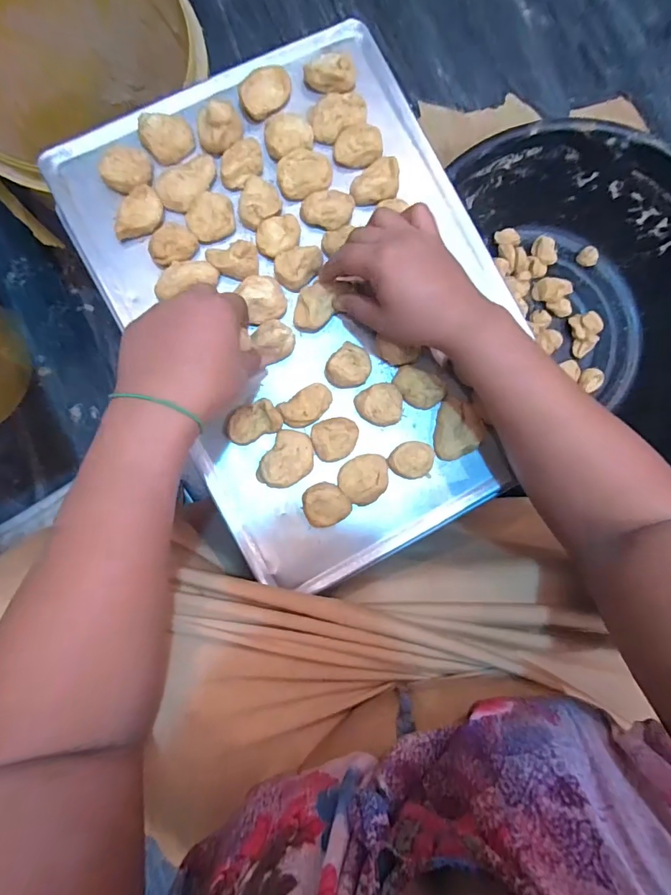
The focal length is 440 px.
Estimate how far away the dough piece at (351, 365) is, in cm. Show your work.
Edges: (326, 365), (371, 365)
Actual size ~ 4.1 cm
Size in pixels = 371 - 326 = 45 px
Depth = focal length * actual size / size in pixels = 440 * 4.1 / 45 = 40.1 cm
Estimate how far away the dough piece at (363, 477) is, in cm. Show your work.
Edges: (363, 455), (363, 506)
Actual size ~ 4.5 cm
Size in pixels = 506 - 455 = 51 px
Depth = focal length * actual size / size in pixels = 440 * 4.5 / 51 = 38.8 cm
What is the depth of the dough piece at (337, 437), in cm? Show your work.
Edges: (310, 437), (358, 437)
Actual size ~ 4.2 cm
Size in pixels = 358 - 310 = 48 px
Depth = focal length * actual size / size in pixels = 440 * 4.2 / 48 = 38.5 cm
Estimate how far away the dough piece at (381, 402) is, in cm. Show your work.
Edges: (354, 404), (402, 404)
Actual size ~ 4.3 cm
Size in pixels = 402 - 354 = 48 px
Depth = focal length * actual size / size in pixels = 440 * 4.3 / 48 = 39.4 cm
